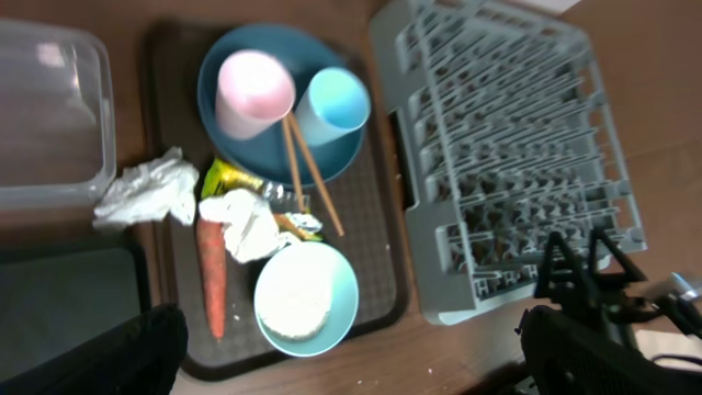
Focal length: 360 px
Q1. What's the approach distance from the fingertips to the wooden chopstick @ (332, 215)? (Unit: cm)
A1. Approx. 27.5 centimeters.

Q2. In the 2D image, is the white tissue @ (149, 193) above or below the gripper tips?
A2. The white tissue @ (149, 193) appears above the gripper tips in the 2D image.

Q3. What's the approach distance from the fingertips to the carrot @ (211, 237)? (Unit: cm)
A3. Approx. 23.8 centimeters.

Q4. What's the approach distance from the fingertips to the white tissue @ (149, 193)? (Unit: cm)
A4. Approx. 23.0 centimeters.

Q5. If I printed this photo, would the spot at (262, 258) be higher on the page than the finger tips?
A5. Yes.

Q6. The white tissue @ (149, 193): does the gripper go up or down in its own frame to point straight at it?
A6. To aim directly at the white tissue @ (149, 193), the end effector must shift, in its own frame, down.

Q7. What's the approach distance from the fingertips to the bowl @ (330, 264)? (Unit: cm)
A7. Approx. 27.3 centimeters.

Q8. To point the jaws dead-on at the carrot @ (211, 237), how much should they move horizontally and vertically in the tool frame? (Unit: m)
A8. The alignment correction needed for the carrot @ (211, 237) in the gripper's own frame is 0.146 meters left and 0.124 meters down.

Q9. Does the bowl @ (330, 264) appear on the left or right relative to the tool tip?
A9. For the bowl @ (330, 264), it's left.

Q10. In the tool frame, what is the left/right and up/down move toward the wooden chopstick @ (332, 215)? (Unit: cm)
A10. It's 2.3 centimeters left and 11.8 centimeters down in the gripper's frame.

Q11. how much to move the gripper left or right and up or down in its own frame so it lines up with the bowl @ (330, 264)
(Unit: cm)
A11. The in-plane displacement from the gripper axis to the bowl @ (330, 264) amounts to 2.7 centimeters left and 18.4 centimeters down.

